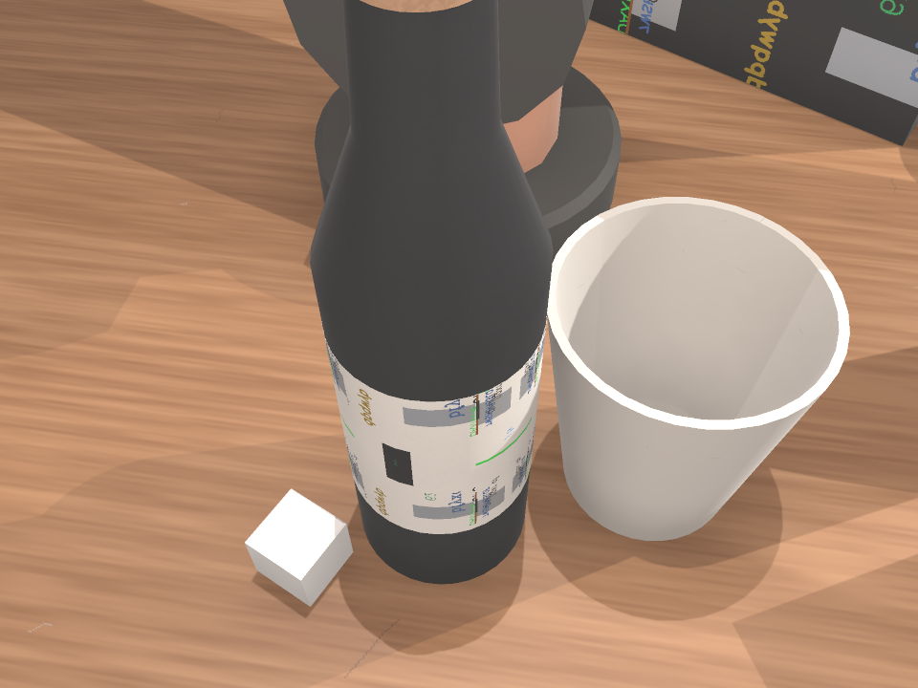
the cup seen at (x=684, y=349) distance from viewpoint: 34 cm
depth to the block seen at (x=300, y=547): 30 cm
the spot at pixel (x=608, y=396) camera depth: 25 cm
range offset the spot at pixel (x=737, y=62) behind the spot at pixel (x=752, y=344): 16 cm
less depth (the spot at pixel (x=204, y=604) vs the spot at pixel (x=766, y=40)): the spot at pixel (x=204, y=604)
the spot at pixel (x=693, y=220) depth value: 30 cm
